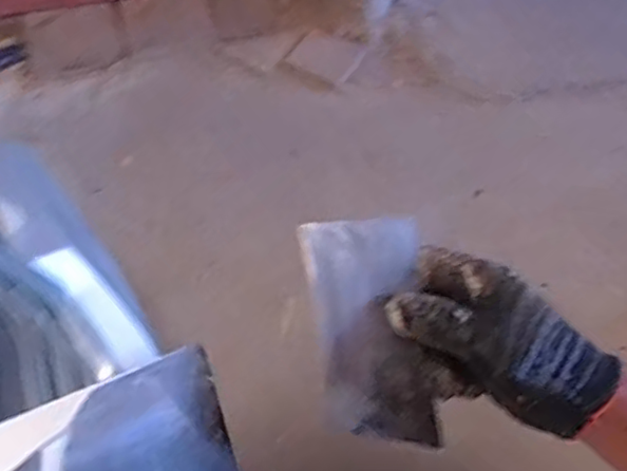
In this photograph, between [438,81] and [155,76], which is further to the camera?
[438,81]

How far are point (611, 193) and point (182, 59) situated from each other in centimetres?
131.2

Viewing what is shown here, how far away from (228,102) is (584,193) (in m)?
1.090

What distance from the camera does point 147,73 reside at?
1.976 meters

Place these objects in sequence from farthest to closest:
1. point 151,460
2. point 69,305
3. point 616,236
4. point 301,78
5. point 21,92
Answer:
point 301,78, point 21,92, point 616,236, point 69,305, point 151,460

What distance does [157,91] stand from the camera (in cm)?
197.6

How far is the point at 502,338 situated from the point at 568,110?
1935 mm

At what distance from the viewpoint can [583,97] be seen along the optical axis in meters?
2.072

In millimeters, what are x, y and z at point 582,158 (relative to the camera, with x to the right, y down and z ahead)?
(850, -242, 2113)

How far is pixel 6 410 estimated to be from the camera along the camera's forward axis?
24.83 inches

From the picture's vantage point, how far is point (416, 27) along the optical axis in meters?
2.273

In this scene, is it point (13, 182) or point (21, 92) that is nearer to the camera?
point (13, 182)

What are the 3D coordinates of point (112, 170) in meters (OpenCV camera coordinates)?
(-0.577, -0.186, 1.915)

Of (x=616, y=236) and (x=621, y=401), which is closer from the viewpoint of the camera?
(x=621, y=401)

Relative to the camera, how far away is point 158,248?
1.805m

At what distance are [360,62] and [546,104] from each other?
0.606 m

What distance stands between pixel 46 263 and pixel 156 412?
21.59 inches

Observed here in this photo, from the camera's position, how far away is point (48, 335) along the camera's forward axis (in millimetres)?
768

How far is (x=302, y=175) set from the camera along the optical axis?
83.50 inches

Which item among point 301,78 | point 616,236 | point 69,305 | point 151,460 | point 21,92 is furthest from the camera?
point 301,78

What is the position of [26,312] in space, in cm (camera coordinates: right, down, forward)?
(-32.4, 8.6, 75.4)

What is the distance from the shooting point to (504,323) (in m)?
0.361

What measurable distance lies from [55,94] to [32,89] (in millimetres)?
69
